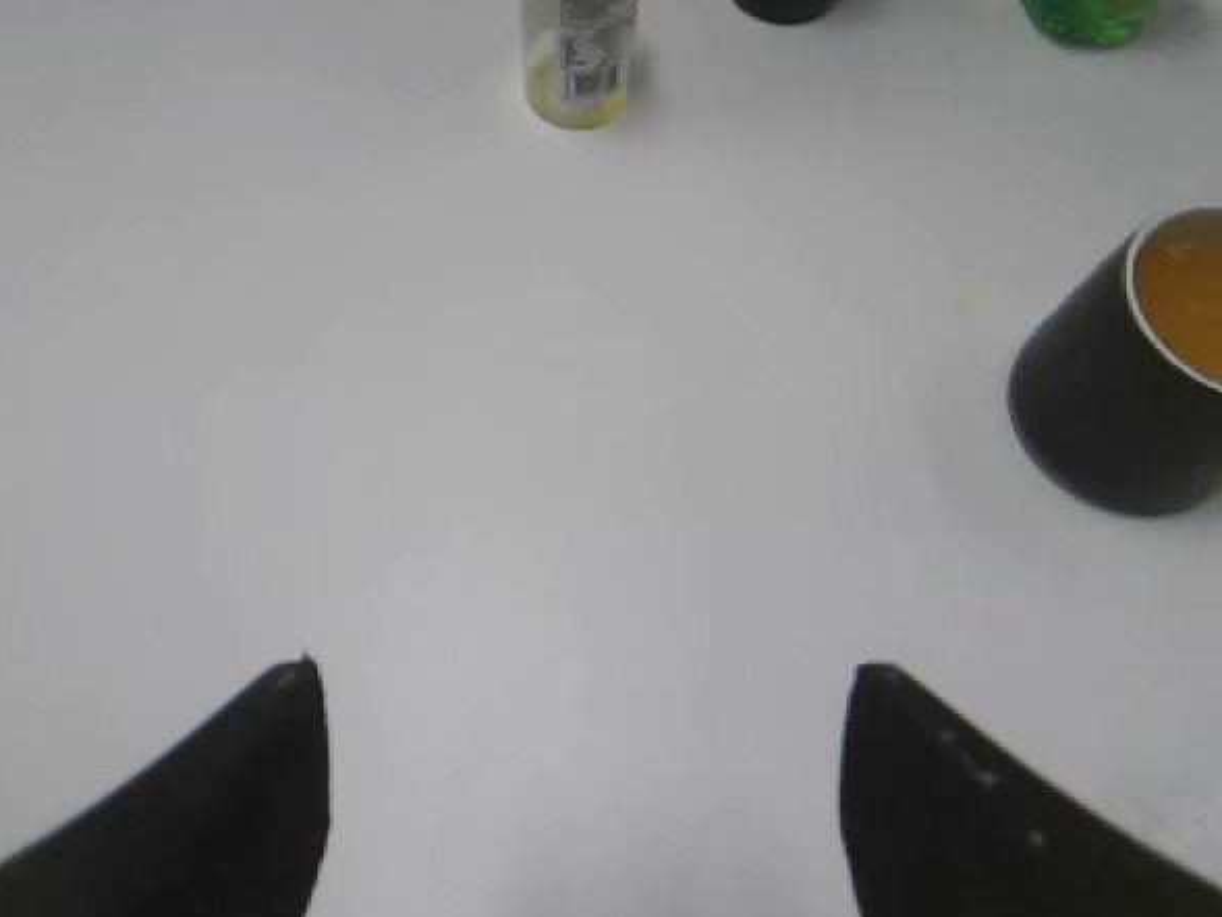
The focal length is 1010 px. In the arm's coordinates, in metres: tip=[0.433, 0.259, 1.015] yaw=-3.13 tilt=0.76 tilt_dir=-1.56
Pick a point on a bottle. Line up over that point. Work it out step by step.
Bottle: at (575, 40)
Going straight down, the gripper lands at: (567, 855)
Gap right in the picture ≈ -0.001 m
Gap up in the picture ≈ 0.333 m
Picture right, in the arm's axes = (cos(yaw), sin(yaw)) = (cos(-3.13), sin(-3.13)) = (-1.000, -0.012)
Picture up, in the arm's axes = (-sin(yaw), cos(yaw)) = (0.012, -1.000)
Move = gap right × picture right + gap up × picture up = -0.001 × (-1.000, -0.012) + 0.333 × (0.012, -1.000) = (0.005, -0.333) m
Target = tip + move = (0.433, 0.259) + (0.005, -0.333) = (0.438, -0.074) m
Length of the move = √(0.005² + (-0.333)²) = 0.333 m
Lined up to begin with (within 0.02 m)? 0.333 ≥ 0.02, so no
